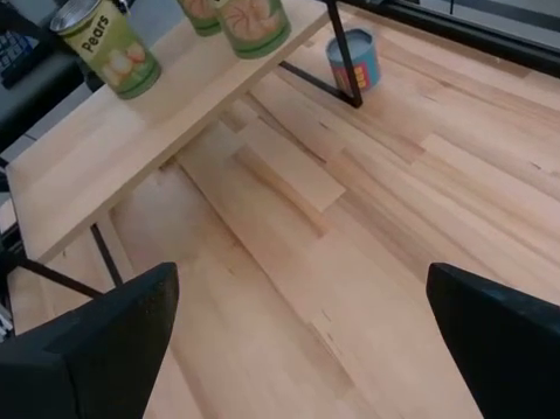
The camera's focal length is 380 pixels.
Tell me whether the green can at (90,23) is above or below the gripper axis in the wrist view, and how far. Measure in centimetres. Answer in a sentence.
According to the wrist camera, the green can at (90,23) sits relative to the claw's center line at 9.9 cm up.
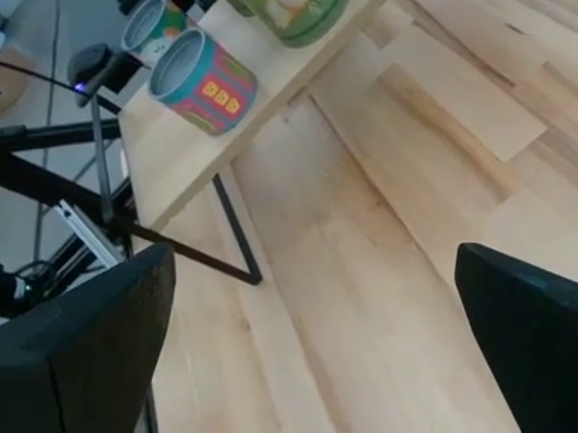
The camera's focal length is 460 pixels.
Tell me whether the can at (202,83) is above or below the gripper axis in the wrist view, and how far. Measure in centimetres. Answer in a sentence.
According to the wrist camera, the can at (202,83) sits relative to the claw's center line at 0.5 cm up.
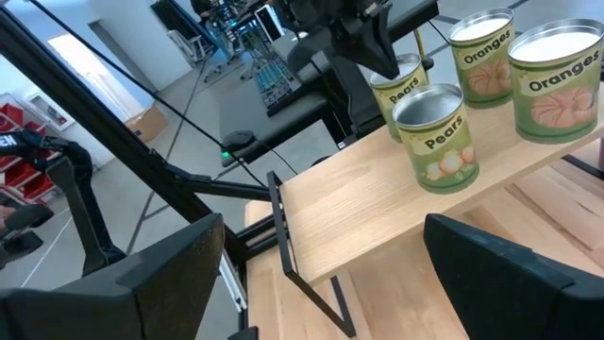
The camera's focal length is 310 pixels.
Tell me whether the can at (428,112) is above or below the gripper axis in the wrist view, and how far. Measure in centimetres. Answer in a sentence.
According to the wrist camera, the can at (428,112) sits relative to the claw's center line at 0.6 cm up.
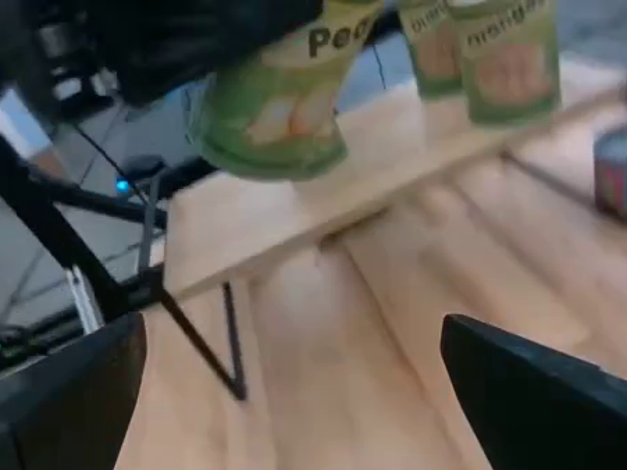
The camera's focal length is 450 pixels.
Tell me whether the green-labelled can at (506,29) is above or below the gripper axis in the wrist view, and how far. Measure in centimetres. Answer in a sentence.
According to the wrist camera, the green-labelled can at (506,29) sits relative to the claw's center line at 9.2 cm up.
